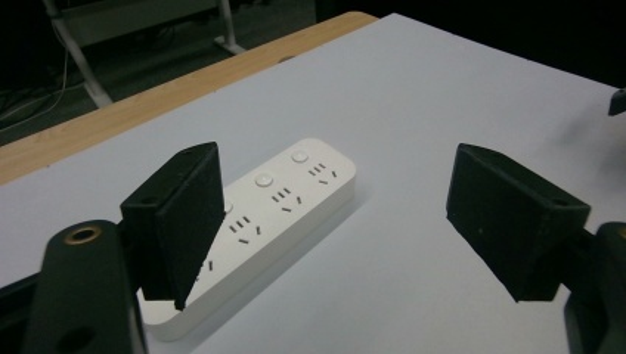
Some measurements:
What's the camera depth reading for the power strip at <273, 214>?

10.0 in.

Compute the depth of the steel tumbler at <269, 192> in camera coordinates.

I can't see the steel tumbler here.

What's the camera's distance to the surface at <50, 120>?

59.6 in.

